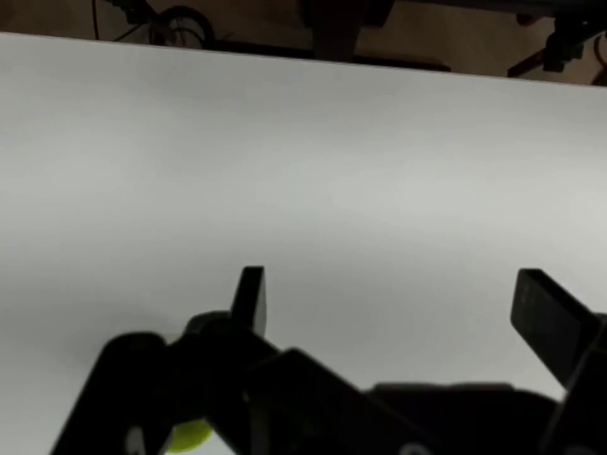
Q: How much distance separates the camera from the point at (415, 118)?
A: 49.7cm
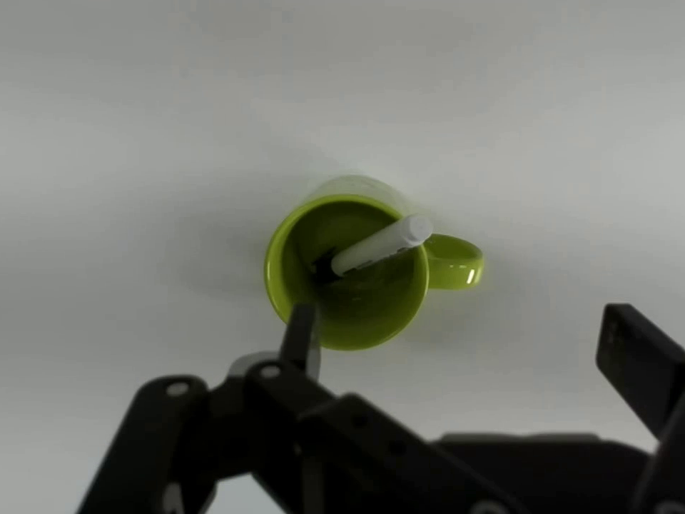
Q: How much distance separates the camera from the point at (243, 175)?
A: 36.1cm
